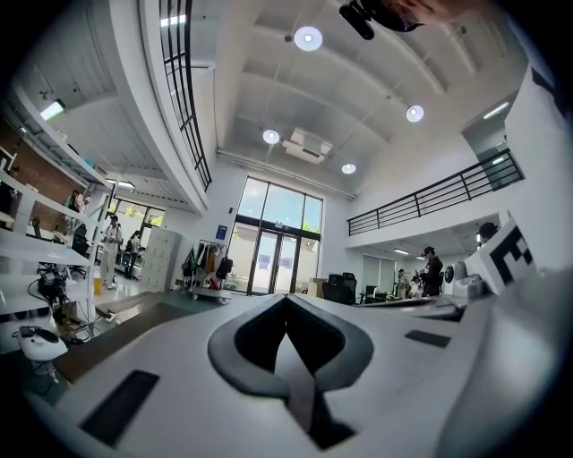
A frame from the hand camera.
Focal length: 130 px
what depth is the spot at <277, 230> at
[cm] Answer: 525.5 cm
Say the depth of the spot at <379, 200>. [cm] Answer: 467.9 cm
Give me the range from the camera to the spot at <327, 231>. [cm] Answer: 563.3 cm
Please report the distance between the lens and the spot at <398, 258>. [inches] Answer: 266.8 in
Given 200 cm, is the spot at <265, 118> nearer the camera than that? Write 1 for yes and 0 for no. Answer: 0
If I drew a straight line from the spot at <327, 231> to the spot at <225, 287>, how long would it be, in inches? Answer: 180.3 in
